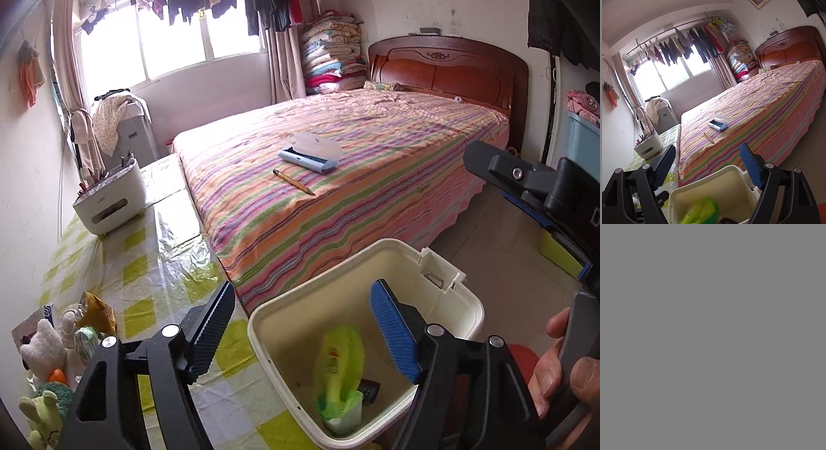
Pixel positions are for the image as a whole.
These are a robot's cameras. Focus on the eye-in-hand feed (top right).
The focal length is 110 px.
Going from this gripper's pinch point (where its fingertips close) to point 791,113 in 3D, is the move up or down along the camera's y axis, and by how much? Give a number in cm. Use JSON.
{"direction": "up", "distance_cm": 3.9}

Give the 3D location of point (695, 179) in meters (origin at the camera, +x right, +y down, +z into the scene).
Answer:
(-0.069, 0.262, 0.347)

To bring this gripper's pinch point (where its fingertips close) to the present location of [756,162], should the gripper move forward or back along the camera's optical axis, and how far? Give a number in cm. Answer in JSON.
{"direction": "back", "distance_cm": 4.8}

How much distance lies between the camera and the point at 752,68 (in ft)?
7.539

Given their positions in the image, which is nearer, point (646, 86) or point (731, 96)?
point (731, 96)

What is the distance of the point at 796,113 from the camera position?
0.510 m

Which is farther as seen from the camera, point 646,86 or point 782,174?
point 646,86

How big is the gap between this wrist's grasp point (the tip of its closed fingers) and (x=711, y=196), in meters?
0.233

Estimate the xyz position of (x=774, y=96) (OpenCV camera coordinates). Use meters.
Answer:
(0.357, -0.094, 0.550)

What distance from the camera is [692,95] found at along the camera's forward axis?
2858 millimetres

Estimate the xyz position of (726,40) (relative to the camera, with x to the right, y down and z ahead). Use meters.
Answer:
(0.440, -2.266, 2.775)

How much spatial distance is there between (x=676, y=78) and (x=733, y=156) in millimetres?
2812

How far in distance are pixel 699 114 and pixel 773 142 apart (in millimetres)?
720

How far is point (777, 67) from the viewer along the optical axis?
5.428ft

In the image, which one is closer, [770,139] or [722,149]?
[722,149]

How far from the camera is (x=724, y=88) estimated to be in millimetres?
2981

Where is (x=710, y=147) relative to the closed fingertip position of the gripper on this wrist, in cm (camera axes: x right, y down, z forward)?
(-0.7, 9.7, 27.5)

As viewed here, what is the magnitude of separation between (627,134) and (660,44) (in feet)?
6.704

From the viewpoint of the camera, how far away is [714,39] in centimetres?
220.9

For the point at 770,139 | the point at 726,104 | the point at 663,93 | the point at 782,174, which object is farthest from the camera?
the point at 663,93

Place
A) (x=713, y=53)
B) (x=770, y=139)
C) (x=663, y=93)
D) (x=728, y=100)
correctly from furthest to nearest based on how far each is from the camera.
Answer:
1. (x=663, y=93)
2. (x=713, y=53)
3. (x=728, y=100)
4. (x=770, y=139)

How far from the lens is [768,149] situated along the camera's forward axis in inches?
17.94

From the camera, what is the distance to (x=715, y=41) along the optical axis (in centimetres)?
222.3

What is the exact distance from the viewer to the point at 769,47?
1676 mm

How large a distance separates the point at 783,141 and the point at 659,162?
24.10 inches

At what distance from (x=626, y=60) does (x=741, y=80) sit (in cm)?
300.8

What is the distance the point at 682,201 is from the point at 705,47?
9.053ft
